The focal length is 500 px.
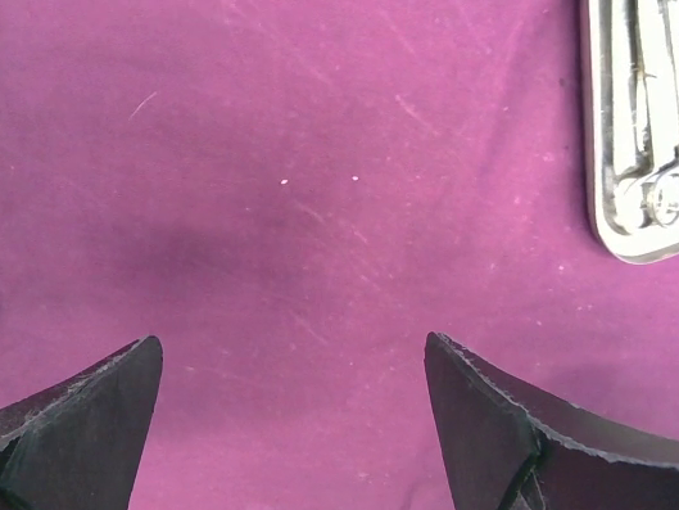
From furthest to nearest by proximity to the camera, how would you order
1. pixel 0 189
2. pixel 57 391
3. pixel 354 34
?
pixel 354 34, pixel 0 189, pixel 57 391

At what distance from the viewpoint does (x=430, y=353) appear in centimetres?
14.2

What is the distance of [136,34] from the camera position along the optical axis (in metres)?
0.160

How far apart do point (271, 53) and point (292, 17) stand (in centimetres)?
1.4

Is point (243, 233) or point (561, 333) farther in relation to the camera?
point (561, 333)

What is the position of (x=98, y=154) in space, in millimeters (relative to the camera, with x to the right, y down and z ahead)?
(-82, -34, 167)

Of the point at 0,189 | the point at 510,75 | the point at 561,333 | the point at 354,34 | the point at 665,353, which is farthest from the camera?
the point at 665,353

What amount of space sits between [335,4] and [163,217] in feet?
0.320

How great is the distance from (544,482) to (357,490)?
0.612 ft

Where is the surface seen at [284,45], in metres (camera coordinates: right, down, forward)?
(-0.019, -0.074, 0.175)

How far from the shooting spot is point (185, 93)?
6.69 inches

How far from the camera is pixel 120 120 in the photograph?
16.6cm

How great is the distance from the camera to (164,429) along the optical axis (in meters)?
0.203

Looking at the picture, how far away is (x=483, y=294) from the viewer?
23.0 cm

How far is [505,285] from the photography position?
233 millimetres

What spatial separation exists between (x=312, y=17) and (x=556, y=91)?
10.8 cm

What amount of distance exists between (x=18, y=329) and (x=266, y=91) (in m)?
0.124

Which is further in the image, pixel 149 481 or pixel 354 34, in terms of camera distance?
pixel 149 481

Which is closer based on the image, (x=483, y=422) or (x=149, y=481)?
(x=483, y=422)

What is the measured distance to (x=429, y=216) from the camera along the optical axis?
211mm

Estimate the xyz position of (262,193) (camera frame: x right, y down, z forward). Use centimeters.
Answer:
(-2.9, -2.3, 18.7)

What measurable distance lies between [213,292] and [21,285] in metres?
0.067

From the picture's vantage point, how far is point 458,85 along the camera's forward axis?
19.9cm
